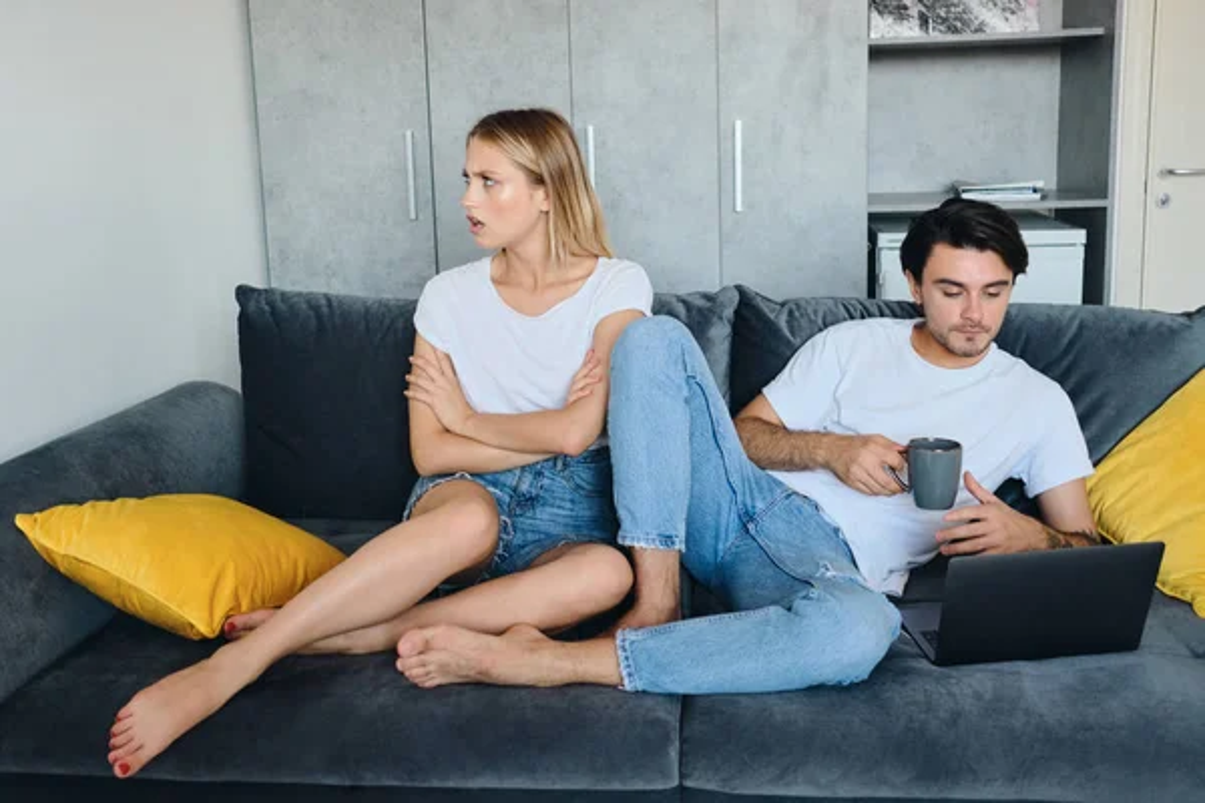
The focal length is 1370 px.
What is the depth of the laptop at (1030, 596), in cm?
184.8
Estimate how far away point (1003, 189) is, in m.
4.22
